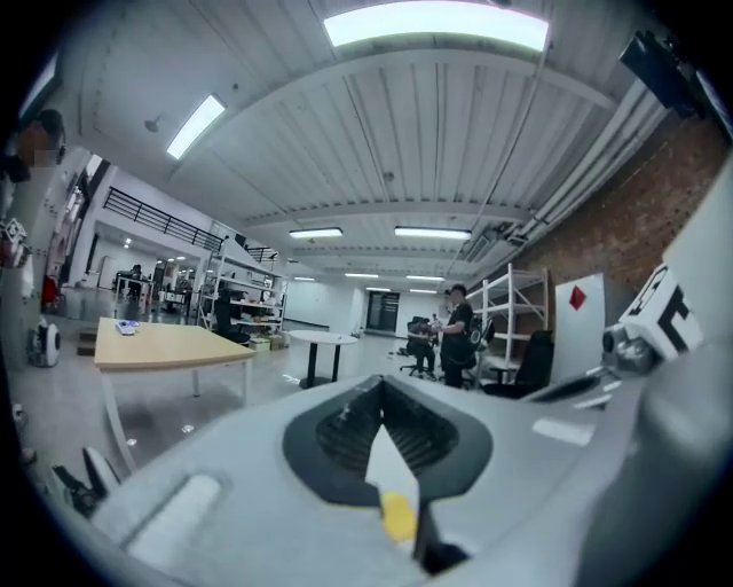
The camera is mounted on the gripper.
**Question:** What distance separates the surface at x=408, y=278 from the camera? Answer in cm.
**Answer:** Around 466.0 cm.

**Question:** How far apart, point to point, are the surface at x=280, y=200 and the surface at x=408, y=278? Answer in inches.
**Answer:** Around 139.4 in.

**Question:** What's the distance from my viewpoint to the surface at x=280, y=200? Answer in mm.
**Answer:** Around 2403 mm.

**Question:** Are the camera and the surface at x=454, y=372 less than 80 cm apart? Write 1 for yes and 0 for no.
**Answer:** 0

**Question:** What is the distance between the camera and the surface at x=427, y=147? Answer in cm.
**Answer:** Around 132.2 cm.

